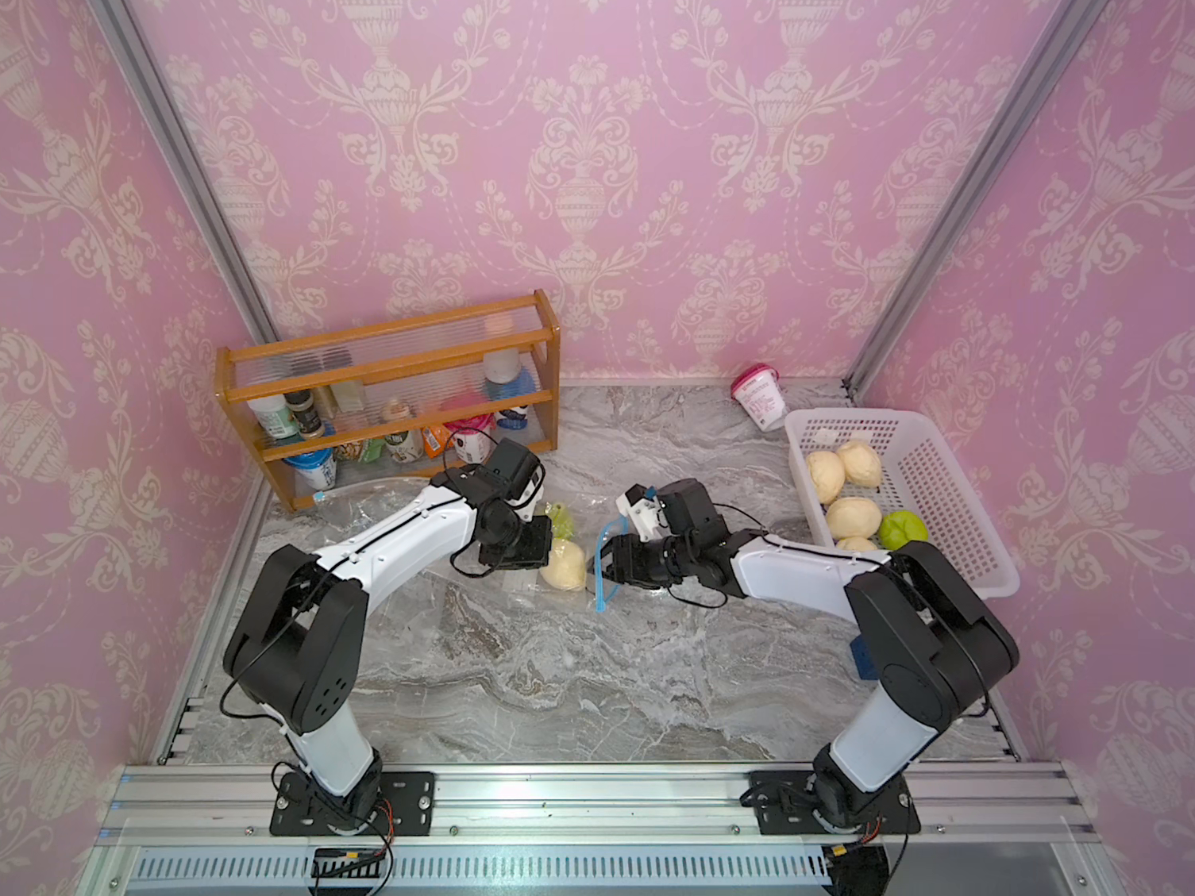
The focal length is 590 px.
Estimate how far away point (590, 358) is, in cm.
121.3
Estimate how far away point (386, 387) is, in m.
1.02
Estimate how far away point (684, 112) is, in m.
0.84
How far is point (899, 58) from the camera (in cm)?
78.8
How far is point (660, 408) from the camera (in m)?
1.19
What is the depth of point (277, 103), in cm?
83.9
